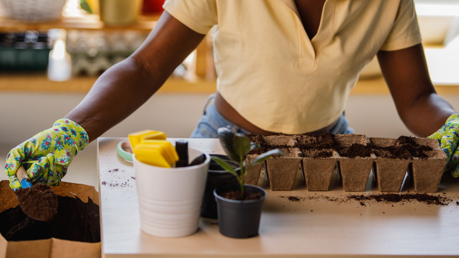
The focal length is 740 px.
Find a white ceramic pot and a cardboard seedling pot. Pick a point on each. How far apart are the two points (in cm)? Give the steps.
White ceramic pot: at (171, 196), depth ≈ 100.9 cm
Cardboard seedling pot: at (353, 164), depth ≈ 119.4 cm
Difference in the image plane ≈ 28.2 cm
Depth difference = 119.4 - 100.9 = 18.5 cm
Straight-line distance = √(difference in the image plane² + depth difference²) = √(28.2² + 18.5²) = 33.7 cm
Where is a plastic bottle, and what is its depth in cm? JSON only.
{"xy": [59, 59], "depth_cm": 295.9}
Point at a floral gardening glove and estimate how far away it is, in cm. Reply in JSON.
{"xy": [47, 154], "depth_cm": 119.1}
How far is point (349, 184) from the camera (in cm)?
121.1
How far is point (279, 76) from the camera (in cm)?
149.7
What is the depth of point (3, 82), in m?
2.627
